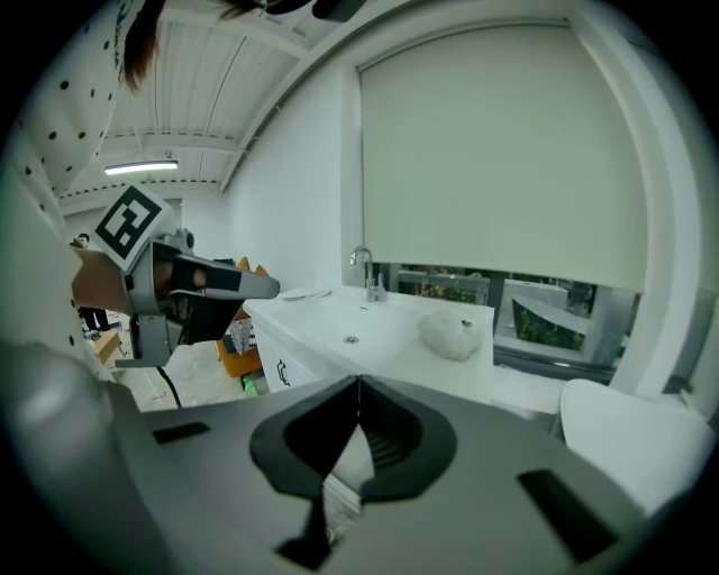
### Can you tell me whether point column 233, row 285 or point column 402, row 377 is closer to the camera?
point column 233, row 285

### Seen from the camera, which is farther off, point column 380, row 327 or point column 248, row 288?
point column 380, row 327

### Does the gap between the lens and point column 217, row 215 exceed 240 centimetres? Write 1 for yes and 0 for no.
1

### What distance separates point column 239, row 211 from the camera in cm?
224.8 centimetres

